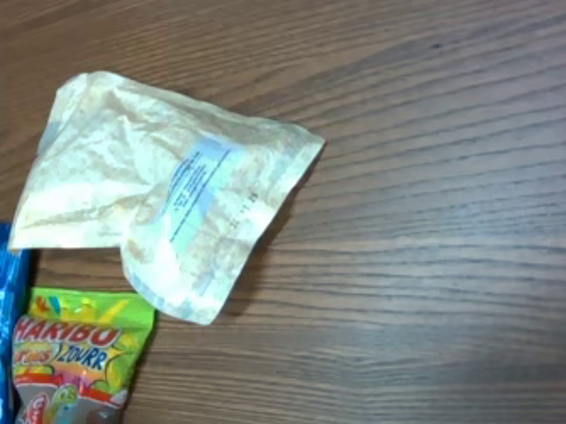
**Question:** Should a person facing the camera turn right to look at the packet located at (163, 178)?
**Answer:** yes

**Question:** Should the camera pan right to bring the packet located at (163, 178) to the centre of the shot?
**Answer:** no

